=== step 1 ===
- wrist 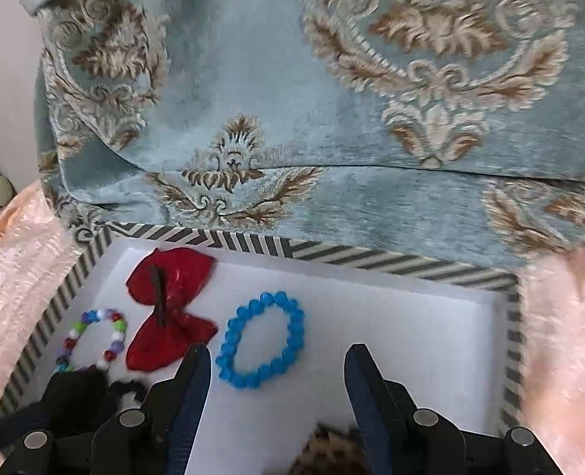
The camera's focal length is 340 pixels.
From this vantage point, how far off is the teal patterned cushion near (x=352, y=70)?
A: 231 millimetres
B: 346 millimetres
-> A: 231 millimetres
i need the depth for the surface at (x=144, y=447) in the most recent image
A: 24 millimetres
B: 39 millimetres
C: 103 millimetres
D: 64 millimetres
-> D: 64 millimetres
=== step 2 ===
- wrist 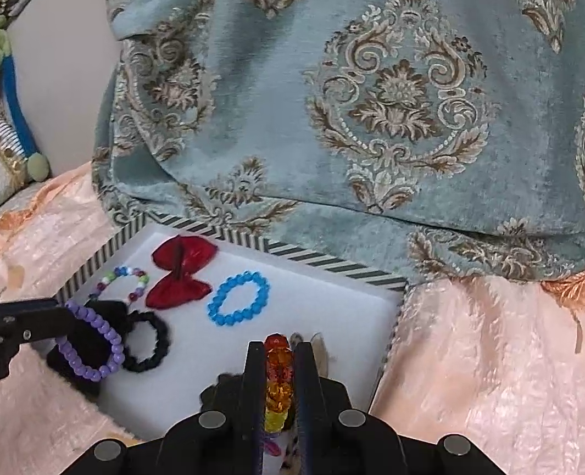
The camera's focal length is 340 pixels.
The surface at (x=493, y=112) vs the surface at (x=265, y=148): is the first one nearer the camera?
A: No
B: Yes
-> B: Yes
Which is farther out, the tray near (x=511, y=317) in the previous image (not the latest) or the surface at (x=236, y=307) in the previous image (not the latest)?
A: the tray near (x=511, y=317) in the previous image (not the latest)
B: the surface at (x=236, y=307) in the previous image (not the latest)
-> B: the surface at (x=236, y=307) in the previous image (not the latest)
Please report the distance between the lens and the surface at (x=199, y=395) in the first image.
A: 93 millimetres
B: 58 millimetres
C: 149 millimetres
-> A: 93 millimetres
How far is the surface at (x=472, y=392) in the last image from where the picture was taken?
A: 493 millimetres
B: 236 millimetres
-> B: 236 millimetres
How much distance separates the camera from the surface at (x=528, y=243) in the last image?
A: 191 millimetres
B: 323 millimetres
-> B: 323 millimetres
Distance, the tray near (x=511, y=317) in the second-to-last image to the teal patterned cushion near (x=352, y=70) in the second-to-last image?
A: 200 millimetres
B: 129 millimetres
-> A: 200 millimetres
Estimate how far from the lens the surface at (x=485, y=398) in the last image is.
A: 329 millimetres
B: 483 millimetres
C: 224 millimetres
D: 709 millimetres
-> C: 224 millimetres
